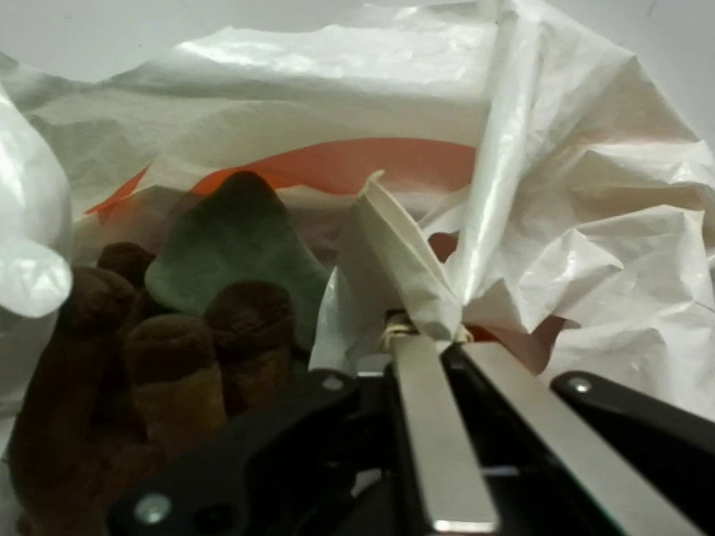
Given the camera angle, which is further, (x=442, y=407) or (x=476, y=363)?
(x=476, y=363)

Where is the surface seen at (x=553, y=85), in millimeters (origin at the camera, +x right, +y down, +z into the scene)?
(61, -57, 177)

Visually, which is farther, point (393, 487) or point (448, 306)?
point (448, 306)

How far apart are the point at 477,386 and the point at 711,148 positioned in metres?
0.174

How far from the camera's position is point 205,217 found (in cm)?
20.0

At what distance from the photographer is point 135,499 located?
81 millimetres

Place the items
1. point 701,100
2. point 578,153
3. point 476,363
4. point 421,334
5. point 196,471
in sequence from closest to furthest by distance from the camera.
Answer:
point 196,471, point 476,363, point 421,334, point 578,153, point 701,100

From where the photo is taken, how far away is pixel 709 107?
0.754 ft

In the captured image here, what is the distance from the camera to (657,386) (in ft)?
0.581

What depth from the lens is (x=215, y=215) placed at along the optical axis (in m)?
0.201

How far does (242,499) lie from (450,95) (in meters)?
0.136

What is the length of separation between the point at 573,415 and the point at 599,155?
4.81 inches

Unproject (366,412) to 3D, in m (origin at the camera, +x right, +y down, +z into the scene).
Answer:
(0.002, 0.032, 0.120)

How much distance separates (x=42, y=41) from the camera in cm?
23.1

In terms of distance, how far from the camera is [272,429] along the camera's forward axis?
10.0 centimetres

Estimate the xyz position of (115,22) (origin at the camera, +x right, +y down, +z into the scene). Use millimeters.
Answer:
(-104, -105, 228)

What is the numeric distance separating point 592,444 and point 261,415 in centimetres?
5.9

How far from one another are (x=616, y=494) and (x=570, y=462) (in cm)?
1.0

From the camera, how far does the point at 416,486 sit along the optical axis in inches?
3.18

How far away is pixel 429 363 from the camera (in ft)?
0.424

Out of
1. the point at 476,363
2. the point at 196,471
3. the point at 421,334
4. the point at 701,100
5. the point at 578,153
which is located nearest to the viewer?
the point at 196,471

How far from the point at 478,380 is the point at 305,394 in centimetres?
4.2

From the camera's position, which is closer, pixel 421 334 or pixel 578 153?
pixel 421 334
